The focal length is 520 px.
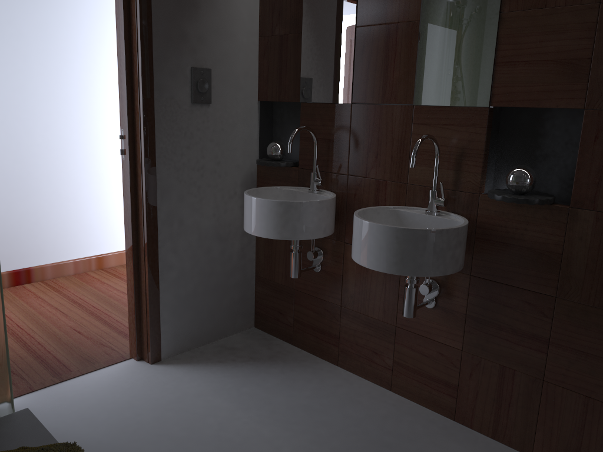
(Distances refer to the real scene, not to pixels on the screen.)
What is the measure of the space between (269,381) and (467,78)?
5.12 feet

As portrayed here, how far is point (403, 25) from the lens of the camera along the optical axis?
2075mm

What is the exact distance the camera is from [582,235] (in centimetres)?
172

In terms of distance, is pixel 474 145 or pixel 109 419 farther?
pixel 109 419

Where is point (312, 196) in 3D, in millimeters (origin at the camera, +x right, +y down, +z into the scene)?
(54, -139, 2436)

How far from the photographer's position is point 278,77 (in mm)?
2599

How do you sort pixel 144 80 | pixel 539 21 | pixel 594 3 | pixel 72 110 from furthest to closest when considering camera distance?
1. pixel 72 110
2. pixel 144 80
3. pixel 539 21
4. pixel 594 3

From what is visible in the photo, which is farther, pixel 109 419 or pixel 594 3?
pixel 109 419

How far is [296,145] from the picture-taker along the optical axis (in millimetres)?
2740

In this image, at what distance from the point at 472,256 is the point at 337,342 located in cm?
87

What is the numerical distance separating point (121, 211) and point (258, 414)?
237cm

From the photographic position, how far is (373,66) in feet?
7.22

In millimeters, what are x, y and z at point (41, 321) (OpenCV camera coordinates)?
(-1483, 546, 2980)

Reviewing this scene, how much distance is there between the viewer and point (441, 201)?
199 centimetres

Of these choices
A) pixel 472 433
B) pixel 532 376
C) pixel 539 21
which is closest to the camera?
pixel 539 21

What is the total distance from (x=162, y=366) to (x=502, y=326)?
1567 millimetres

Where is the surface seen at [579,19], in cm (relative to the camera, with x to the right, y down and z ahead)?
(88, -65, 164)

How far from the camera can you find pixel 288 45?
2.53 m

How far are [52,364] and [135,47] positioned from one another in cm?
153

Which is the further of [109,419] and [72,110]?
[72,110]

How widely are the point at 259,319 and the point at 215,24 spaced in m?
1.57

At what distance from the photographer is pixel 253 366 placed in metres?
2.56

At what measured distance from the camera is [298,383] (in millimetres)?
2419
